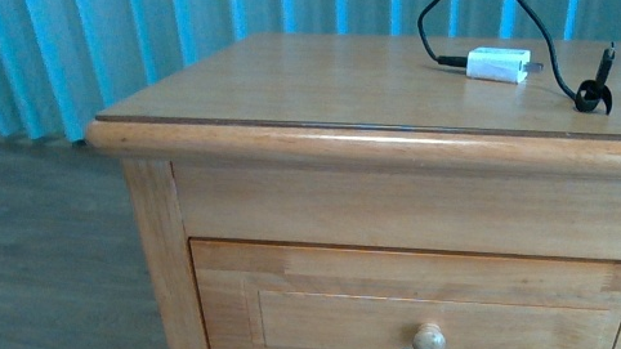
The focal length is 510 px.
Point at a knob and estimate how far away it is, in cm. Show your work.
Position in the image: (429, 336)
Edge pixels: (414, 336), (446, 340)
Size in the image = √((446 − 414)² + (340 − 336)²) = 32 px
Actual size ≈ 2.4 cm
Distance = focal length × actual size ÷ size in the image = 510 × 2.4 ÷ 32 = 38.2 cm
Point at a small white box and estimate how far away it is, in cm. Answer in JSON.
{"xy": [497, 66], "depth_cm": 42.1}
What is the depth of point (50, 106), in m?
1.606
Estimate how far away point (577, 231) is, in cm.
34.4
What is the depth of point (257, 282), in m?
0.394
